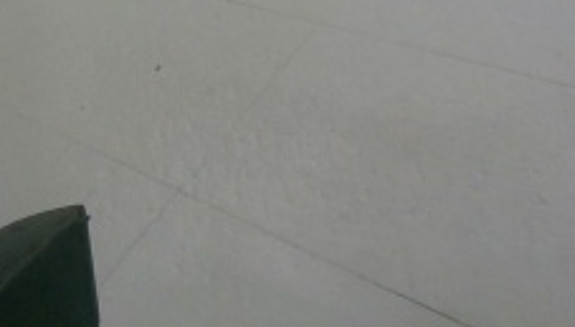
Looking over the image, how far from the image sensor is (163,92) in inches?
8.91

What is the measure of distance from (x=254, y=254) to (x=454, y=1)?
136mm

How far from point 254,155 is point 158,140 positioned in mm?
40

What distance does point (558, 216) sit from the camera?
6.29 inches

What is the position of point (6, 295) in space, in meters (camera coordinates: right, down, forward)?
(-0.034, 0.016, 0.067)

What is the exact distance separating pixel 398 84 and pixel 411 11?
4.2 centimetres

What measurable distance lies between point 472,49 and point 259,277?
0.119 m

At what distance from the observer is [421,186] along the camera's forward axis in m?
0.175

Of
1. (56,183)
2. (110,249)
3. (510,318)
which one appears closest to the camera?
(510,318)

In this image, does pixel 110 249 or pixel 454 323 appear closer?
pixel 454 323

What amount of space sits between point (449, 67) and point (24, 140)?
169 mm

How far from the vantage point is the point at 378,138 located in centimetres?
19.1

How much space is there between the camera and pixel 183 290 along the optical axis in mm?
169

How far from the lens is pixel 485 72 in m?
0.200

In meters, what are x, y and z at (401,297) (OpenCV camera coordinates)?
(0.033, 0.038, 0.154)

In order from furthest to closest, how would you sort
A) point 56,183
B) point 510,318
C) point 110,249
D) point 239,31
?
point 239,31
point 56,183
point 110,249
point 510,318

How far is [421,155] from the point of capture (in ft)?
0.600

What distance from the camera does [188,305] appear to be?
0.166m

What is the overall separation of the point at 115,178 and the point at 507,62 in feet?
0.493

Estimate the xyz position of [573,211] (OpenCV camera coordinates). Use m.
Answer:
(0.086, 0.014, 0.160)

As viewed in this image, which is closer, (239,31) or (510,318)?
(510,318)

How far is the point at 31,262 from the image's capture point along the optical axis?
7.3 centimetres

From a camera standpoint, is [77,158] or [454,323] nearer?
[454,323]
